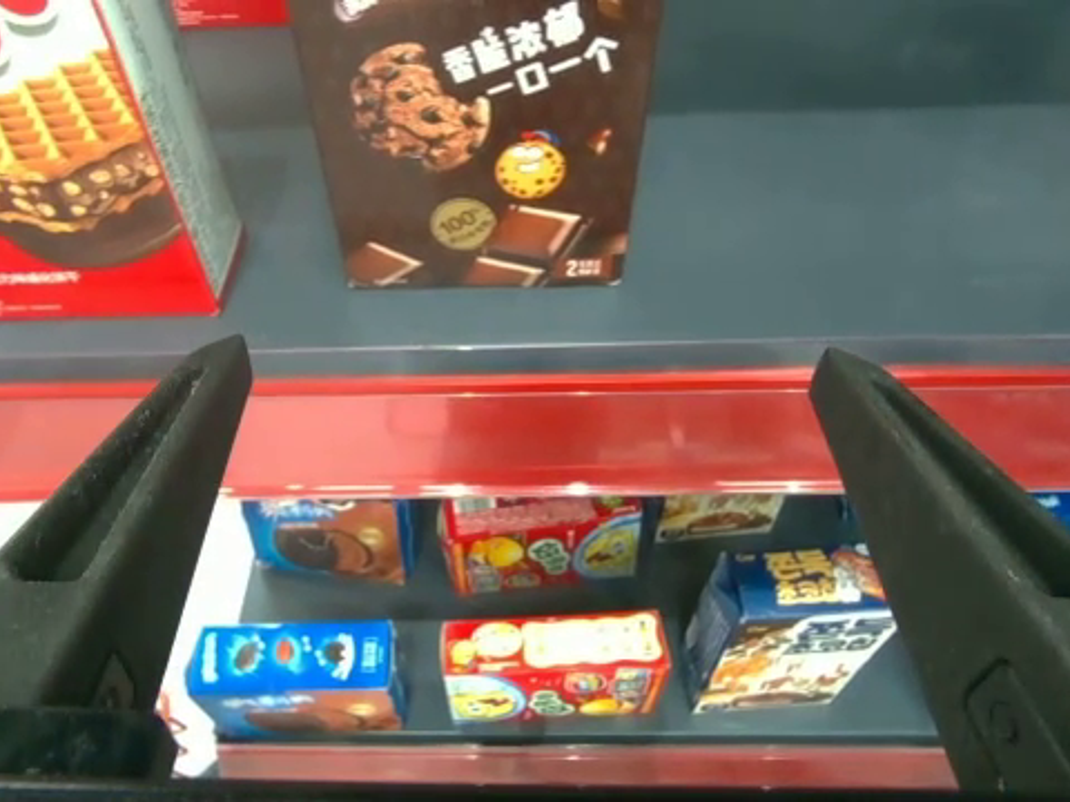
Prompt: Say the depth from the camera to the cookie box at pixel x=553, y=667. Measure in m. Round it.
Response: Approximately 0.48 metres

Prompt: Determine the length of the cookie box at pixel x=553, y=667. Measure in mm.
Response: Approximately 149 millimetres

